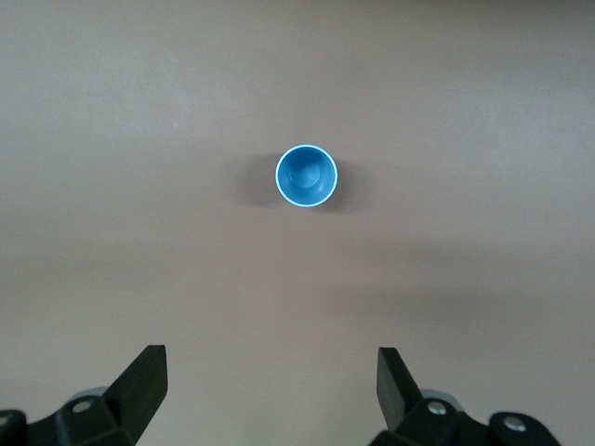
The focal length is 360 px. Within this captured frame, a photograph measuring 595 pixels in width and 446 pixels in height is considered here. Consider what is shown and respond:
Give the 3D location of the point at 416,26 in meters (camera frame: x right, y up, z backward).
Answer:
(0.169, 0.288, -0.519)

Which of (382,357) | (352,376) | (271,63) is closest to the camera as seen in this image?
(382,357)

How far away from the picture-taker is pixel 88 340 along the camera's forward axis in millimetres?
610

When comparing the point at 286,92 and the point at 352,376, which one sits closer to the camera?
the point at 286,92

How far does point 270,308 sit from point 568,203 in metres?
0.507

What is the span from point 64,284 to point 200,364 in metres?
0.262

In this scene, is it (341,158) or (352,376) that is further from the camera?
(352,376)

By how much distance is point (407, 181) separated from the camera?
0.560 metres

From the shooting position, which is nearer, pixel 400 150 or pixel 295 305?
pixel 400 150

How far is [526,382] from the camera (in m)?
0.619

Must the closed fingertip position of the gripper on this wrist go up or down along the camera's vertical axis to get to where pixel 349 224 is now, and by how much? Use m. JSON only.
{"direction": "up", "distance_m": 0.060}

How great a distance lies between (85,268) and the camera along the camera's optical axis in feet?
1.927

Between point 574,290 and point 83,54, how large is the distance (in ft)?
2.812

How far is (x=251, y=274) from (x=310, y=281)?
96mm

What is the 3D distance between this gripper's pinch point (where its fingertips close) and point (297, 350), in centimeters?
47.4

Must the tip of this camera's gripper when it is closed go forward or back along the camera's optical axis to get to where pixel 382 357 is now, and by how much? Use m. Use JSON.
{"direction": "back", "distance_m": 0.022}

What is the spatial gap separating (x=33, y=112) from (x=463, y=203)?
0.680m

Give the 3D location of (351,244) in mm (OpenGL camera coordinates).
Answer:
(83, -33, -578)

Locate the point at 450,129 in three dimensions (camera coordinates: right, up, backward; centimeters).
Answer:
(22.9, 14.4, -54.5)

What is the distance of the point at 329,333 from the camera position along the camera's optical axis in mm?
605

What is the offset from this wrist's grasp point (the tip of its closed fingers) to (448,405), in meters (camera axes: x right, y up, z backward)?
(0.055, 0.006, 0.058)

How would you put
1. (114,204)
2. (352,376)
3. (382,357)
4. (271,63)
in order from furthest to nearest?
(352,376) → (114,204) → (271,63) → (382,357)

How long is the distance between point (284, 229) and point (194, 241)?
0.145m

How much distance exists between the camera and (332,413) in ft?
2.076

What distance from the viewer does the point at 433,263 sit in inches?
22.94

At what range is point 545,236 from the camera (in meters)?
0.573

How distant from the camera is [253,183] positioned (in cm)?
56.2
